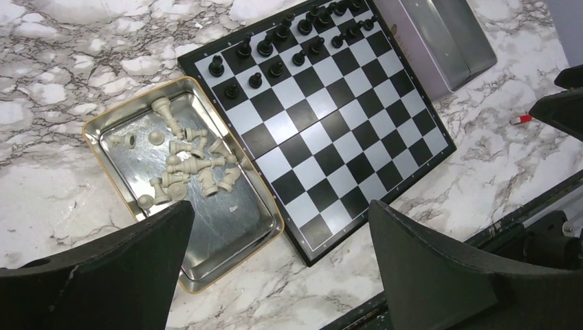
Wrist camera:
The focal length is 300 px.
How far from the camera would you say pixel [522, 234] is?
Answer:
471 mm
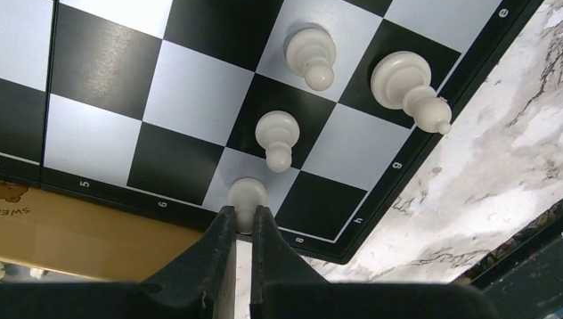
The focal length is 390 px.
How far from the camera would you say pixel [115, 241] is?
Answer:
147 mm
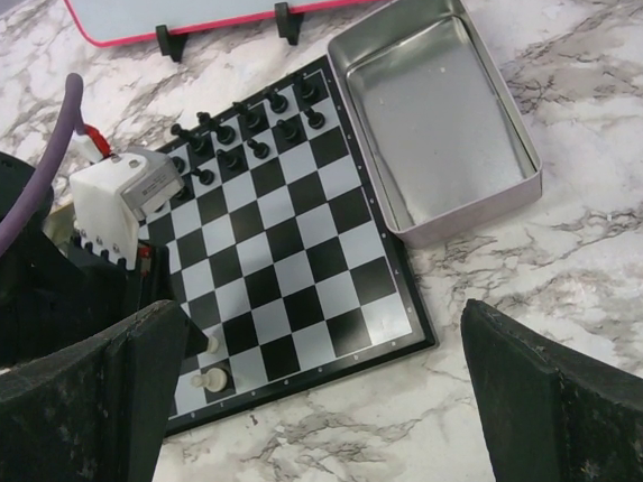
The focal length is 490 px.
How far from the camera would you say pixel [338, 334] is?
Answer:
382 mm
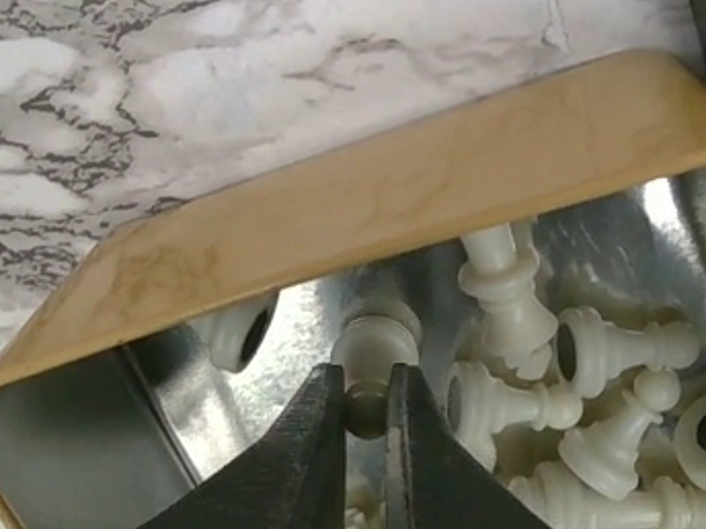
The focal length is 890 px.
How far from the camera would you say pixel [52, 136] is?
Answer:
158 mm
